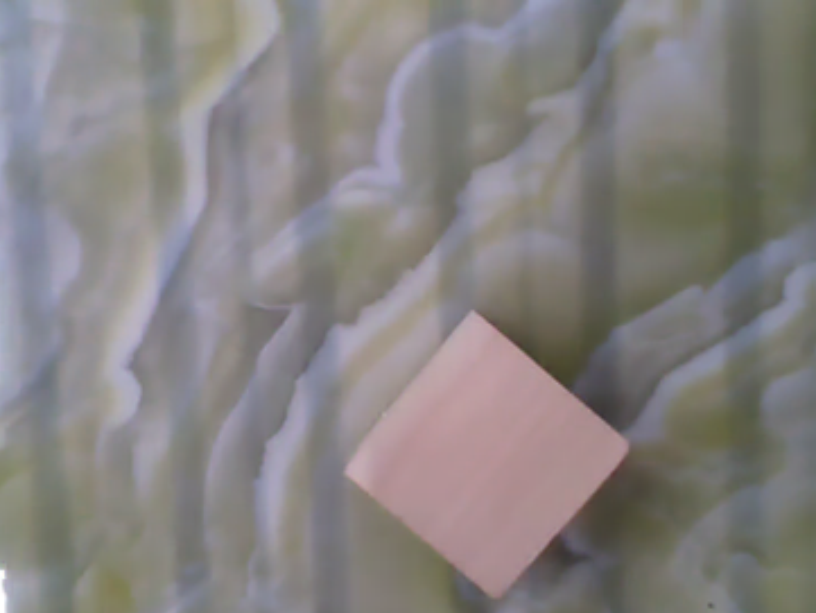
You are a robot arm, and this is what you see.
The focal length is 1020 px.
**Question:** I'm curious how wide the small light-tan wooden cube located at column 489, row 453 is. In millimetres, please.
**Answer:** 49

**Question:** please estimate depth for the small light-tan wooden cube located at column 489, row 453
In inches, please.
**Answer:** 9.6

